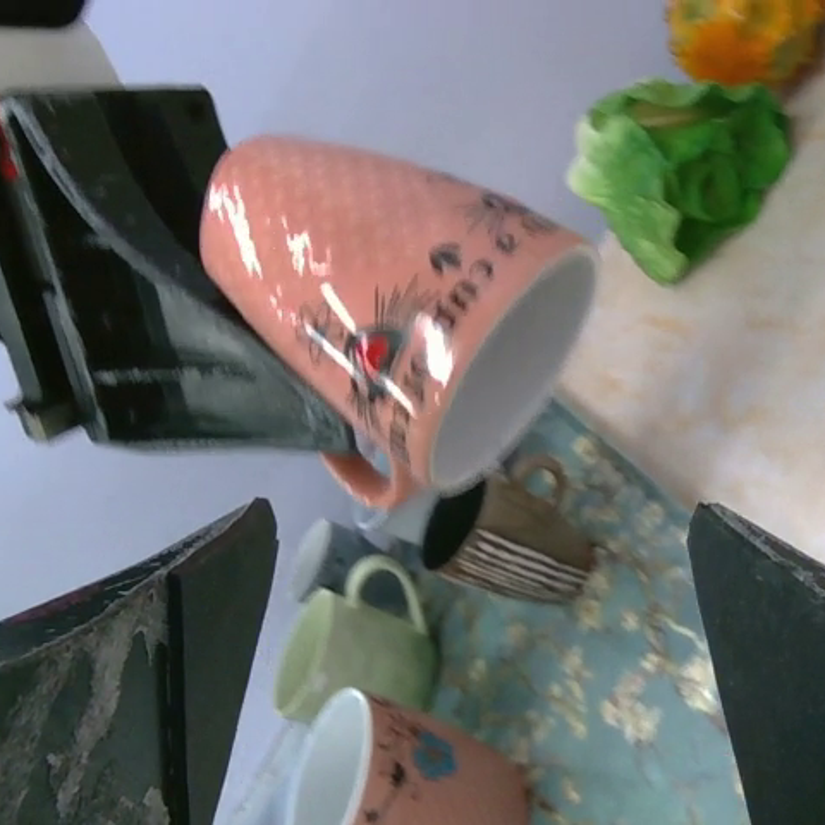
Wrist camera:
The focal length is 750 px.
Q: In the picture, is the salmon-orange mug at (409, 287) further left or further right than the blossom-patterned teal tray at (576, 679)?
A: left
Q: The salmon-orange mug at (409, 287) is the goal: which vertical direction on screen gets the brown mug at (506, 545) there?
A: up
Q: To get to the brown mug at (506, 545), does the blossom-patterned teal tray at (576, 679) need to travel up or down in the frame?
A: up
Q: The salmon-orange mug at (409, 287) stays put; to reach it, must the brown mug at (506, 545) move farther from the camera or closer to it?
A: closer
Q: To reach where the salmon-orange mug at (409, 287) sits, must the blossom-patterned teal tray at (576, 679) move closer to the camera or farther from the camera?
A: closer
